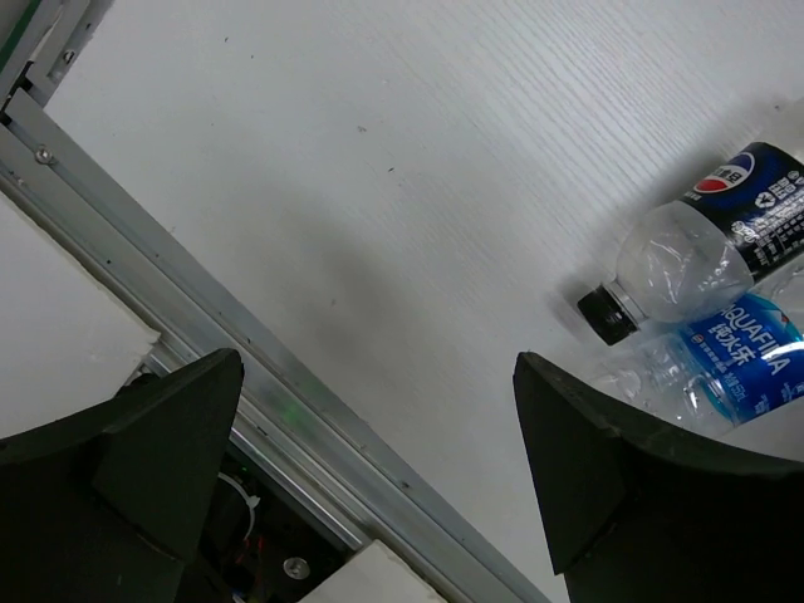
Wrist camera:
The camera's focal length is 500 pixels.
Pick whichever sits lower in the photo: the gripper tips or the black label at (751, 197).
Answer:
In the photo, the gripper tips appear lower than the black label at (751, 197).
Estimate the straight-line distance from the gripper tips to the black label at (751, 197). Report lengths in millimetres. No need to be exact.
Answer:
The Euclidean distance from the gripper fingertips to the black label at (751, 197) is 188 millimeters.
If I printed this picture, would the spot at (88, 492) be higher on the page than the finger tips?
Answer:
No.
